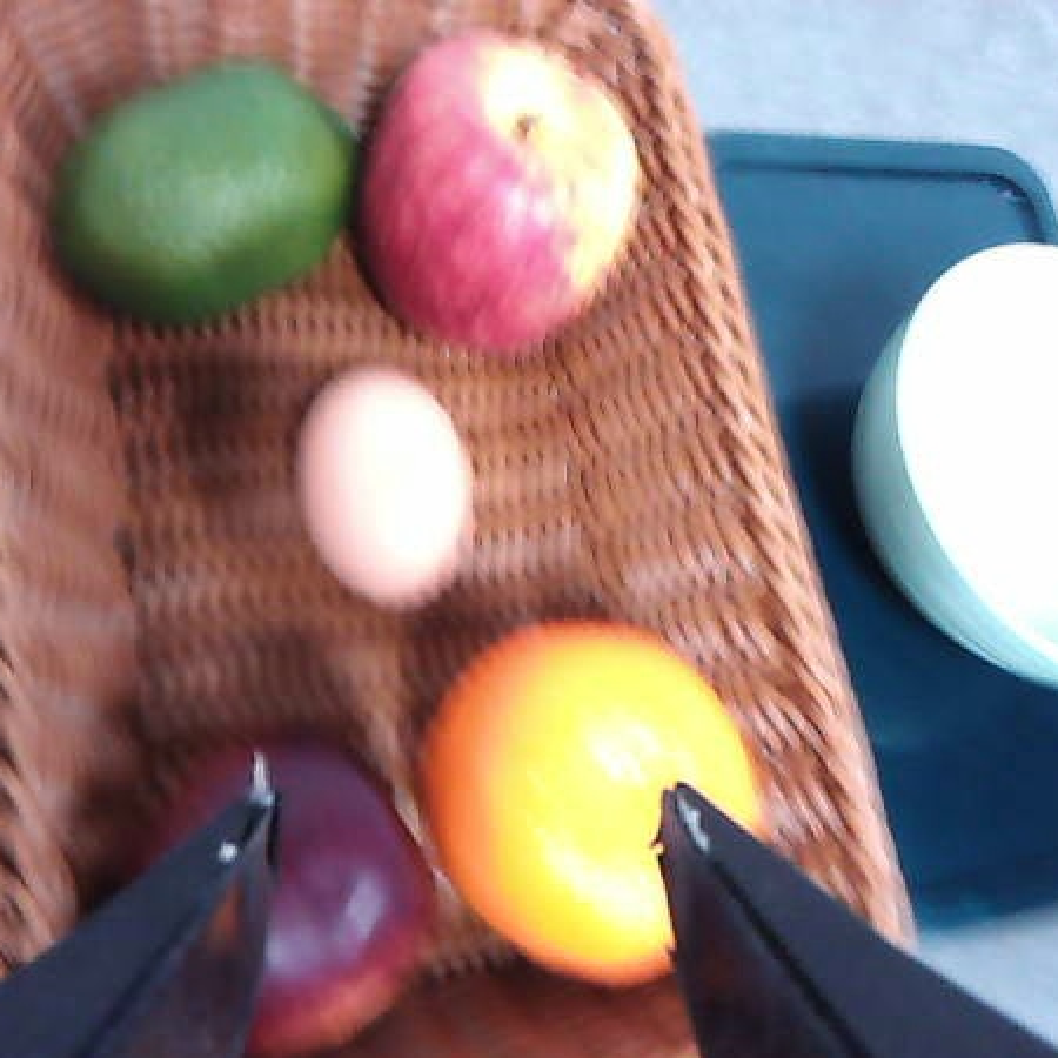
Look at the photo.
<question>If I put my fingers on the left side of the red-yellow apple at <499, 191>, from the camera's view, are they between the red-yellow apple at <499, 191> and the dark red fruit at <323, 894>?</question>
<answer>yes</answer>
<question>Taking the top-left corner as the origin, which would have the maximum y pixel coordinate, the pale egg at <384, 487> or the dark red fruit at <323, 894>?</question>
<answer>the dark red fruit</answer>
<question>To tow the brown wicker basket at <8, 471> further from the centre of the photo, which side of it should the rope be tied to, left or right?</question>
<answer>left</answer>
<question>If the photo is rotated 90 degrees clockwise, which ends up farther right: the pale egg at <384, 487> or the red-yellow apple at <499, 191>?</question>
<answer>the red-yellow apple</answer>
<question>Which has fewer pixel columns between it and the image's left edge: the green fruit at <198, 191> or the red-yellow apple at <499, 191>?</question>
<answer>the green fruit</answer>
